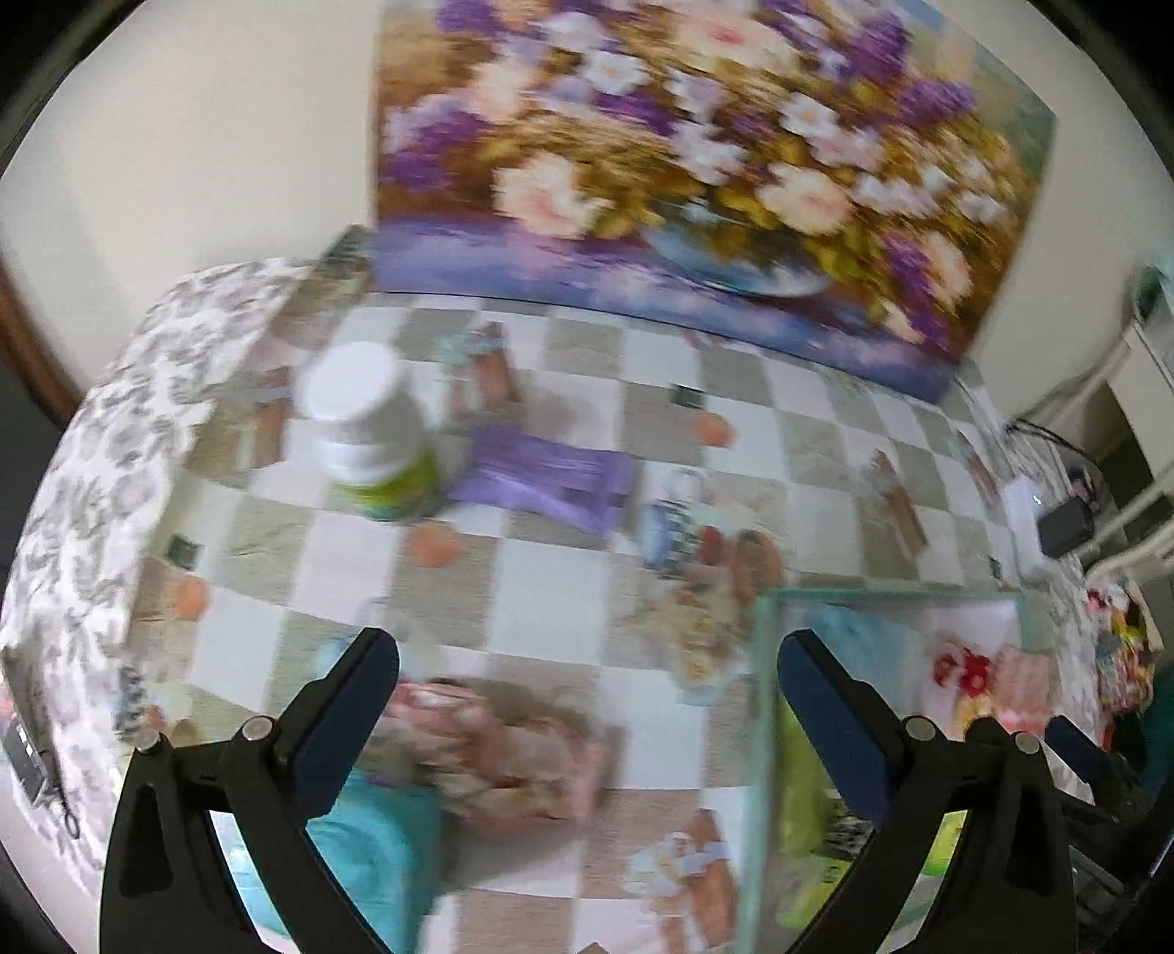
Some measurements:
If you use the flower painting at 817,180 as a reference, is the light blue cloth at 385,842 on the left or the right in the photo?
A: right B: left
Answer: B
Seen from the camera, does the light blue cloth at 385,842 appear farther or closer than the purple packet at 580,488?
A: farther B: closer
Answer: B
To end up at the flower painting at 817,180, does the light blue cloth at 385,842 have to move farther from the camera or closer to it?
A: farther B: closer
Answer: A
left or right: which way does the purple packet at 580,488 go to reach the flower painting at 817,180?
A: left B: right
Answer: B
If the purple packet at 580,488 were slid to the light blue cloth at 385,842, which way would it move in the image, down or up?
A: up B: down
Answer: B
